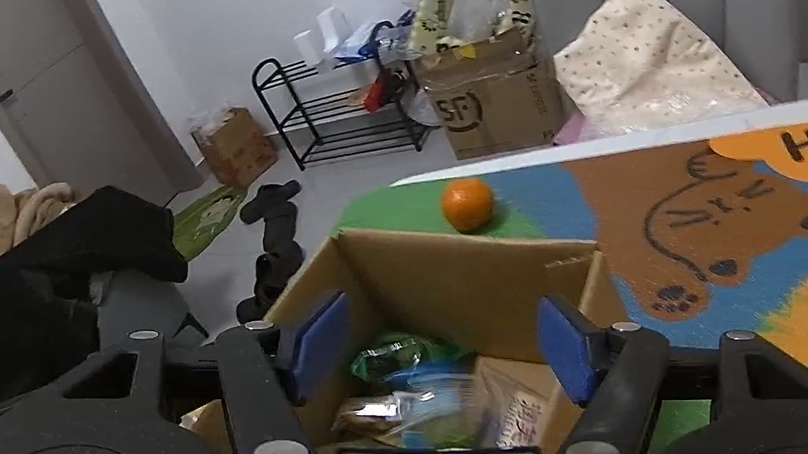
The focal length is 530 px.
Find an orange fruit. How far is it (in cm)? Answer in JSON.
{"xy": [467, 198], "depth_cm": 41.0}
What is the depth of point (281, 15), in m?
2.10
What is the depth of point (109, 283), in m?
1.26
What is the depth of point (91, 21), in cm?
211.0
